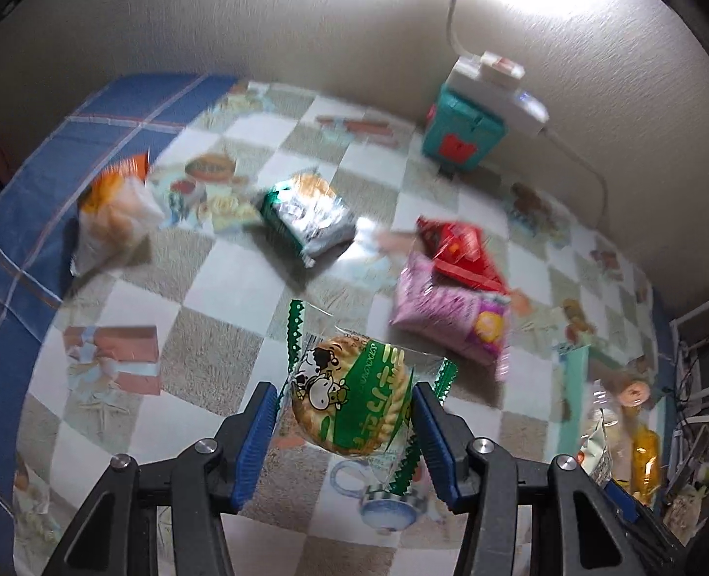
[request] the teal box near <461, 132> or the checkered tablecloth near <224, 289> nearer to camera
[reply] the checkered tablecloth
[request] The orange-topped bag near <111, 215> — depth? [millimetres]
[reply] about 167 mm
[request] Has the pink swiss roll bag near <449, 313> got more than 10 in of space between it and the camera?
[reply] no
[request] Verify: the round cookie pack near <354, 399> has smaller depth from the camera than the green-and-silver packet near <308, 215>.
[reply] yes
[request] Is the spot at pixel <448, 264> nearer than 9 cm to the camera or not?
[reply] no
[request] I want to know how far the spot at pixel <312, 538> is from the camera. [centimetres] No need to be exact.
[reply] about 15 cm
